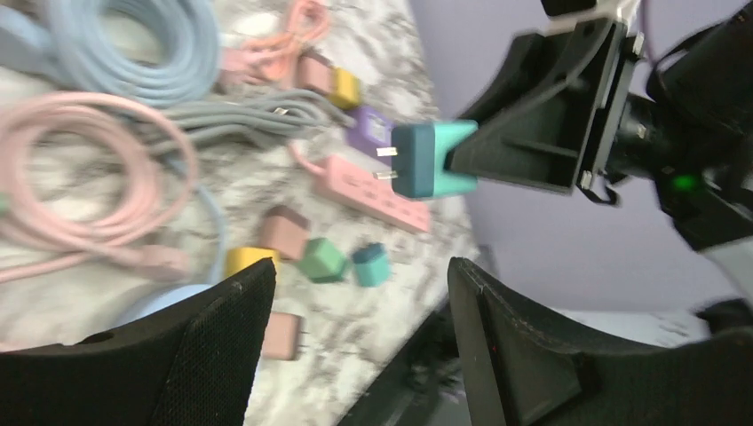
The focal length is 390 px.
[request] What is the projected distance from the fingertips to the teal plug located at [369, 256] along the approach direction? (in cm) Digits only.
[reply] 18
